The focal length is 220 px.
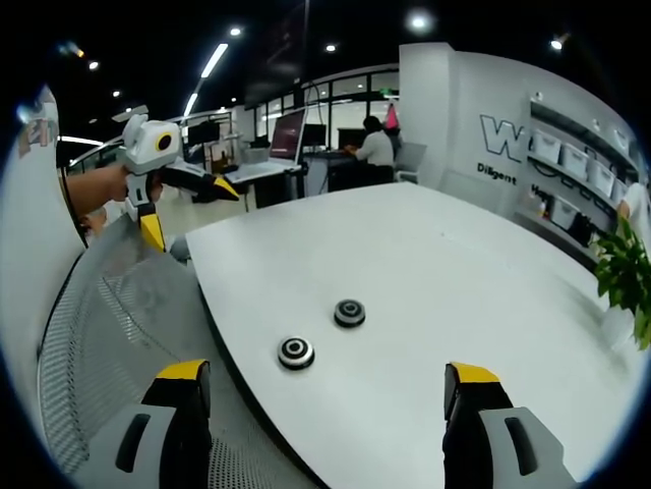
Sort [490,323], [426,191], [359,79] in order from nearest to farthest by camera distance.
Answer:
[490,323] < [426,191] < [359,79]

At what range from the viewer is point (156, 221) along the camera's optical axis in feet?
0.612

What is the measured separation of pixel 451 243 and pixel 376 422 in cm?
48.8

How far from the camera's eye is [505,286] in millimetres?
358

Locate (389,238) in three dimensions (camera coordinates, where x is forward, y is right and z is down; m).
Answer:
(0.515, 0.150, -0.047)

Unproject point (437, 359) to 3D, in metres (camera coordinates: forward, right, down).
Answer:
(0.234, 0.144, 0.133)

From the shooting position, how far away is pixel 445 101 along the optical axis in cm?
157.6

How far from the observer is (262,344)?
25.3cm

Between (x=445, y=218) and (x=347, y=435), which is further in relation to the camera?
(x=445, y=218)

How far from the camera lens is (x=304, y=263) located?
1.361 feet

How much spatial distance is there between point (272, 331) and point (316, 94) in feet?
13.396

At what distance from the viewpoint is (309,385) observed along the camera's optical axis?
0.688 feet

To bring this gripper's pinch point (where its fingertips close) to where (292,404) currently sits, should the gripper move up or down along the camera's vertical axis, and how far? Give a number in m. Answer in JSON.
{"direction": "down", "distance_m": 0.094}

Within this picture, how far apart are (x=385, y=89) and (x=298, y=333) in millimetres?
3515

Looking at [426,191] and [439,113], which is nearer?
[426,191]

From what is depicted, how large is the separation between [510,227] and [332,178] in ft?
5.608

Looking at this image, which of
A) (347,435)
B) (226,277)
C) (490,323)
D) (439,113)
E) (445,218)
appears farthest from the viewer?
(439,113)

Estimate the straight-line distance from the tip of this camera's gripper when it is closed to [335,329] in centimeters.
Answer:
16.0

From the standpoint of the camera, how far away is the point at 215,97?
2.915 metres

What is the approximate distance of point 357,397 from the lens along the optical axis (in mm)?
197

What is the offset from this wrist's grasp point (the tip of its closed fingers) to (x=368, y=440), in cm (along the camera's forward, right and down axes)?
(2.8, 3.6, 11.9)

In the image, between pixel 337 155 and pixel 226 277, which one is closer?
pixel 226 277

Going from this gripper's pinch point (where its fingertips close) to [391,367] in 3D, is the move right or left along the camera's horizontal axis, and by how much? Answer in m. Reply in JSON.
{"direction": "right", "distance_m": 0.072}

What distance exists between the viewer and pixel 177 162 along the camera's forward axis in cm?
23.4

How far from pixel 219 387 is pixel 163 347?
134mm

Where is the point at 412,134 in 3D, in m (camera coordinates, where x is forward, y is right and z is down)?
(2.006, 0.948, -1.385)

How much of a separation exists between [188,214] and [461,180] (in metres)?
3.197
